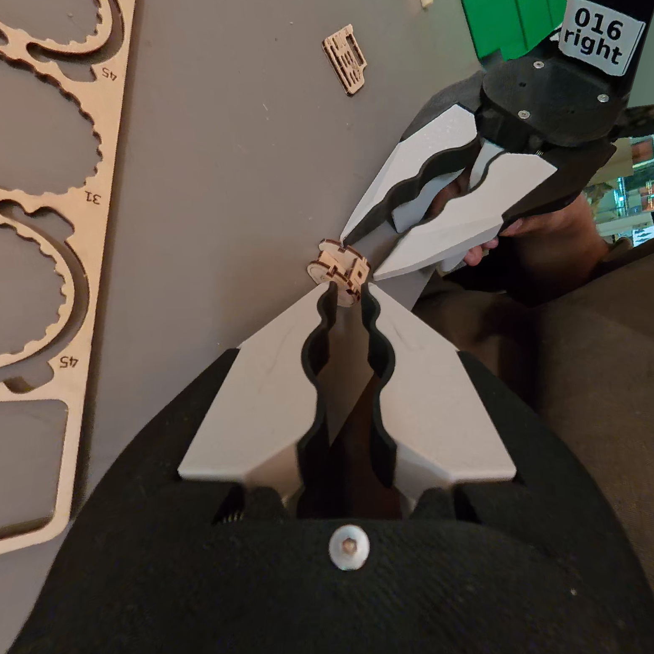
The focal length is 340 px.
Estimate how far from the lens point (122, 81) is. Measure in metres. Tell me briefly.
Point (122, 81) has a depth from the camera of 0.104 metres.

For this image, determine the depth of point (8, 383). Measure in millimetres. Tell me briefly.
The range from the camera to point (8, 383) is 85 millimetres.

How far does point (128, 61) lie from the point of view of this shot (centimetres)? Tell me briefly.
The distance from the camera to point (128, 61) is 10.9 centimetres.

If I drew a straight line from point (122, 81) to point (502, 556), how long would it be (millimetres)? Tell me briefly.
The segment joining point (122, 81) and point (502, 556) has a length of 147 millimetres.

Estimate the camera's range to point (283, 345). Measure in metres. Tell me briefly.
The camera sees point (283, 345) at a depth of 0.098 metres.

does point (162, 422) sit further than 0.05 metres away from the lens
Yep.

